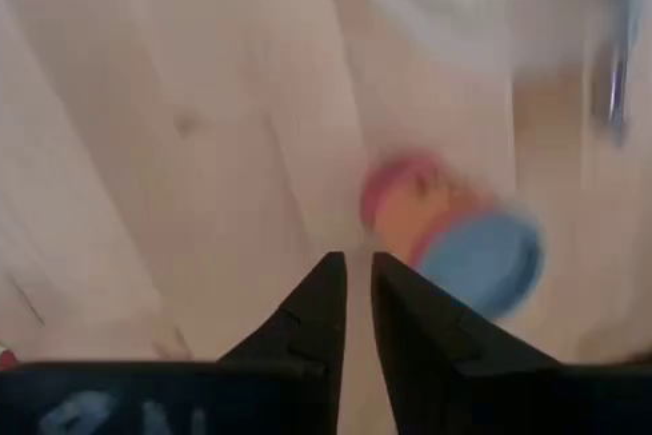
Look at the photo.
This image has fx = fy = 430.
Distance from the fingertips to the blue-grey lid at (480,262): 11 cm.
